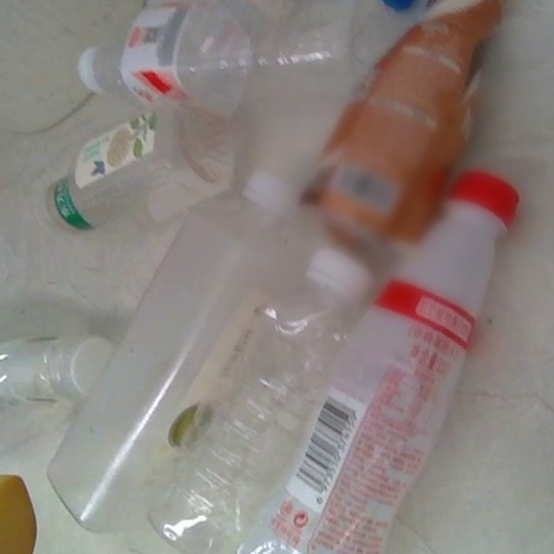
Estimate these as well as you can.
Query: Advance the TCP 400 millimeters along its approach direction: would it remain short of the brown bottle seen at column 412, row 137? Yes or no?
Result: no
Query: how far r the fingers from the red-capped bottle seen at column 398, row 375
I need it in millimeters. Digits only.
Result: 140
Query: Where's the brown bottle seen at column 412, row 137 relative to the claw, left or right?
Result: right
